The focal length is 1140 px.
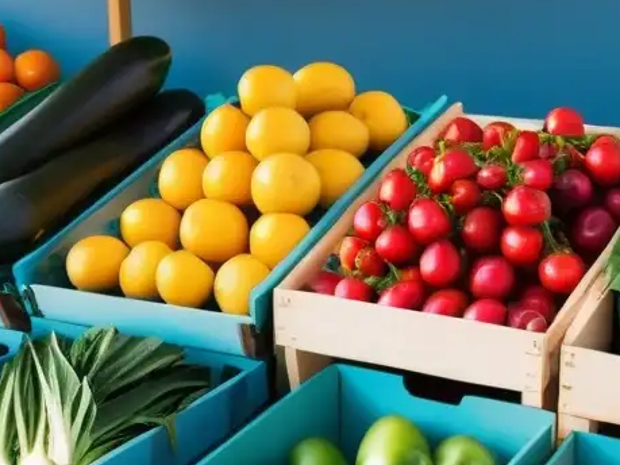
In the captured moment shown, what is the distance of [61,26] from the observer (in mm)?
4716

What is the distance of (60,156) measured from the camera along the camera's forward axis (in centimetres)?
245

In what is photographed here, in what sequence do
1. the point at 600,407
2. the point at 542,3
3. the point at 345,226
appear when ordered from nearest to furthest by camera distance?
1. the point at 600,407
2. the point at 345,226
3. the point at 542,3

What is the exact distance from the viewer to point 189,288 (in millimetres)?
2030

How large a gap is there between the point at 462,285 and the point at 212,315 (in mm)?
422

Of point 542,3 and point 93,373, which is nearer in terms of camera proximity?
point 93,373

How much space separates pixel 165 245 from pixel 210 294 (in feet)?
0.44

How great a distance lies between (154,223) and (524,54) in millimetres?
2152

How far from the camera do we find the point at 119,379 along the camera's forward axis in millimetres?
1784

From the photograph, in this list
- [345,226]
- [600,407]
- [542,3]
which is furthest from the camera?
[542,3]

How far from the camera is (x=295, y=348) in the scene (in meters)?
1.88

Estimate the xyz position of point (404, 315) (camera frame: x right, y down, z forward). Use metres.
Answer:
(0.15, 0.13, 1.75)

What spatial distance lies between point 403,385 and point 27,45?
11.5 ft

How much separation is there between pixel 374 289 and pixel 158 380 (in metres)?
0.38

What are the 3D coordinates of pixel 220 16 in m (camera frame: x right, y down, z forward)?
(-0.34, -0.83, 4.43)

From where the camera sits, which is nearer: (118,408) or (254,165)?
(118,408)

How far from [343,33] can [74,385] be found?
2.76 meters

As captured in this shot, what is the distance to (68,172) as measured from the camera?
2356 millimetres

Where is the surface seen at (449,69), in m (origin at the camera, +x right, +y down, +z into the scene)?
(0.50, -0.58, 4.11)

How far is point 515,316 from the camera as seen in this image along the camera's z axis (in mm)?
1747

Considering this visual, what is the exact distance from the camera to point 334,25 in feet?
13.9

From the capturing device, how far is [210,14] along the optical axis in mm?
4455

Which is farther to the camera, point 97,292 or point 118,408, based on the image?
point 97,292
